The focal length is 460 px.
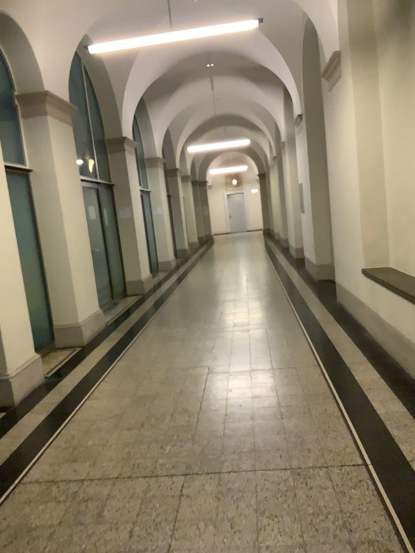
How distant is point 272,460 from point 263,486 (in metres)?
0.25

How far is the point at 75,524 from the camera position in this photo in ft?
7.59

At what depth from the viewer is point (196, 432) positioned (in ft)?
10.2

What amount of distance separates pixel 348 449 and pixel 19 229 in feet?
11.5

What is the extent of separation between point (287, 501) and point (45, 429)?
1.93 meters

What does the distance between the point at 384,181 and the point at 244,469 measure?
11.0 ft

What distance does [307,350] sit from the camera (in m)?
4.58

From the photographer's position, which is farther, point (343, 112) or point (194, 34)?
point (343, 112)

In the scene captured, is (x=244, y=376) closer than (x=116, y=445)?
No

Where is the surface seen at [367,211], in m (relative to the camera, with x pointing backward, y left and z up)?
(-4.90, -1.70, 0.62)

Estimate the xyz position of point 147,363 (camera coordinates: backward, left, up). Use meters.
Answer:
(-4.72, 0.61, -0.94)

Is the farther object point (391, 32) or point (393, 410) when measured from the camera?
point (391, 32)

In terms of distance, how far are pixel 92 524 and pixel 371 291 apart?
10.9 feet

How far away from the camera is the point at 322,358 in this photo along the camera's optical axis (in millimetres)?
4297

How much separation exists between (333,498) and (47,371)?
10.7ft

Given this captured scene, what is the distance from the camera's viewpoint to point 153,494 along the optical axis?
2.49 metres

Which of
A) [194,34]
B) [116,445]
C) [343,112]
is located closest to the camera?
[116,445]

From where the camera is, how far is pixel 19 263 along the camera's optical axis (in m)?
4.42

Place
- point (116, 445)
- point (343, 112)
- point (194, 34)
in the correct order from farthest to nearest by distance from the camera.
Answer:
point (343, 112) > point (194, 34) > point (116, 445)

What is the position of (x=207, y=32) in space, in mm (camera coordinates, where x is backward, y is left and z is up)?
(-3965, -8, 2037)

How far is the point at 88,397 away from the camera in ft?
12.9

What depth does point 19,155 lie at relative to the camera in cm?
461

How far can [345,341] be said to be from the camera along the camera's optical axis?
4684 mm
